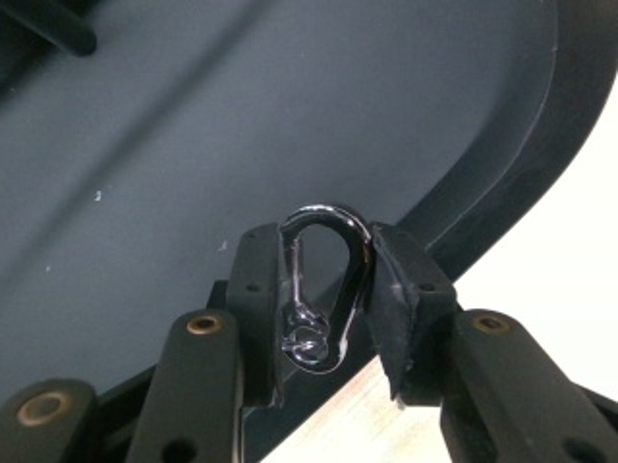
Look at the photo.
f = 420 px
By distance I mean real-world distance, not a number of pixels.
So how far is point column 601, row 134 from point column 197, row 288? about 0.170 m
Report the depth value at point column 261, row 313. about 0.076 m
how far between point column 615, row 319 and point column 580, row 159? about 0.071 m
